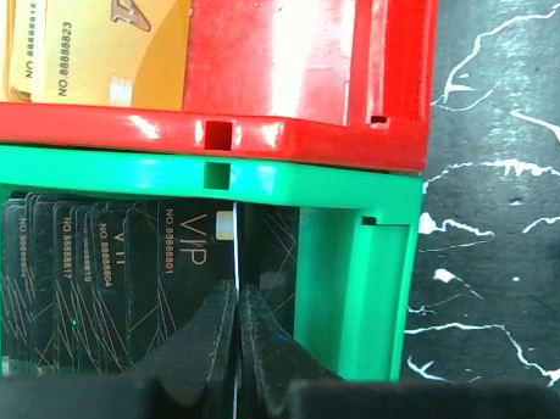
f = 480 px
Could you estimate how far the point at 215,224 is from the camera (inches)? Roughly is fine. 7
Of the two, the point at 304,358 and the point at 60,306, which one is farther back? point at 60,306
For the log: distance between the point at 104,119 and the point at 304,358 (inches)? Roughly is fine. 3
Which of these is closer to the viewer: the point at 104,119 or the point at 484,157? point at 104,119
Let me know the depth of the point at 450,4. Answer in inches. Roughly is fine. 7
